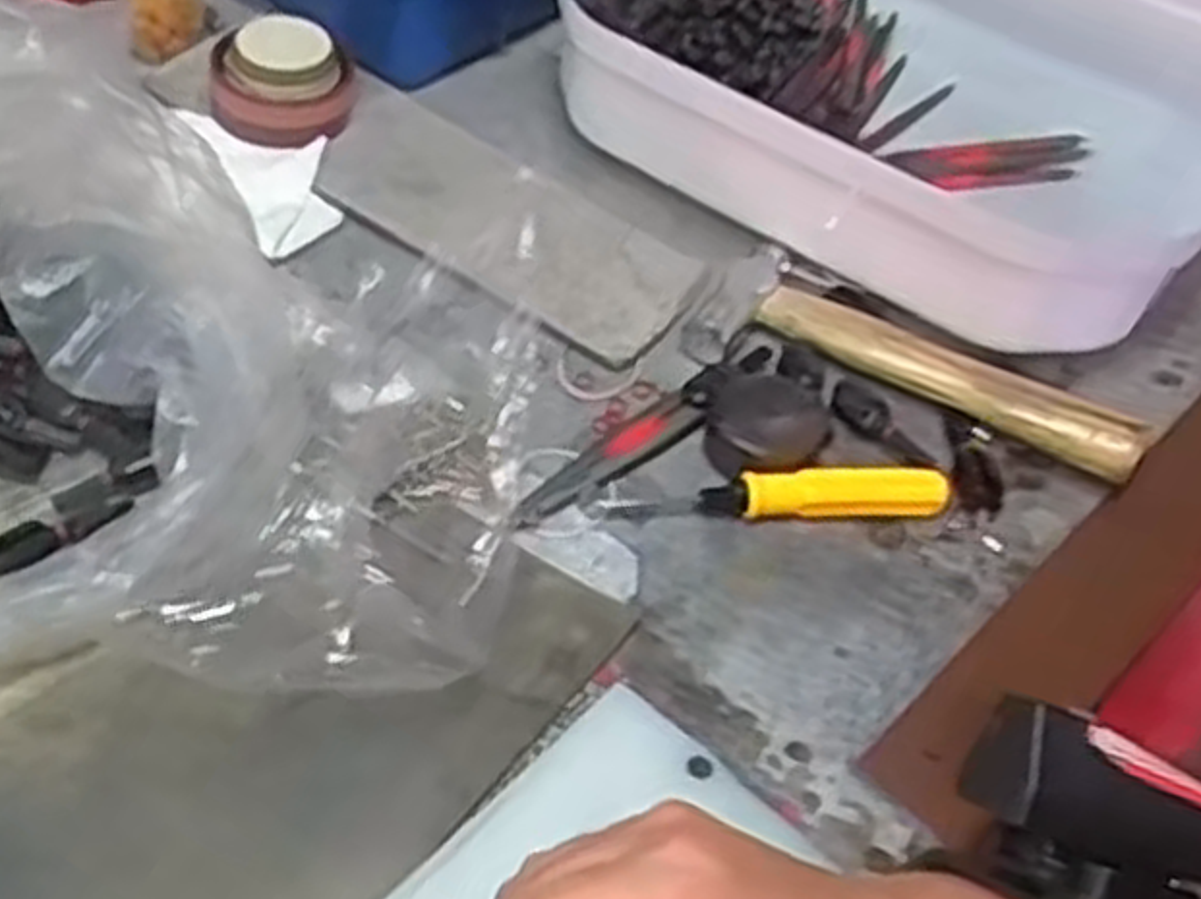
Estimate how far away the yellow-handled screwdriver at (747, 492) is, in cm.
48.9
